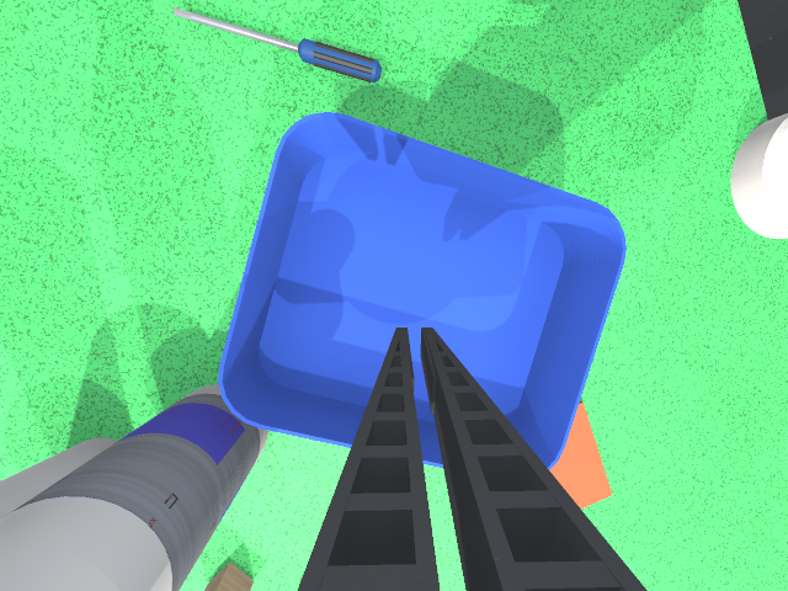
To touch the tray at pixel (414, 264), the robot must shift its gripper 0 inches to the right, 1 inch up and 3 inches forward.
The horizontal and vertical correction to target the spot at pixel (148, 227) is 6 inches to the left and 2 inches up.
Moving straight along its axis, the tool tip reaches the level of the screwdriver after 4 inches.
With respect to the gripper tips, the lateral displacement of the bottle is 4 inches to the left.
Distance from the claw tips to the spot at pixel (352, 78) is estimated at 7 inches.
